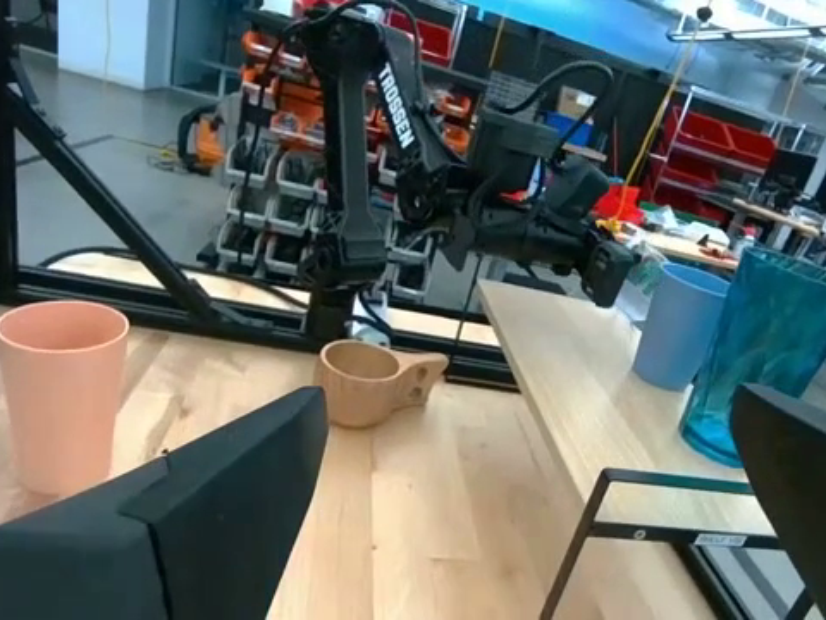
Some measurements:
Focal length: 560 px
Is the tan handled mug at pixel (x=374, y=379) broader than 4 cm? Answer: Yes.
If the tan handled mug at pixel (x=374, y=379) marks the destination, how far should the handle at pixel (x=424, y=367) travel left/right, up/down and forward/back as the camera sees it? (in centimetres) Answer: left 4.4, down 0.5, back 7.1
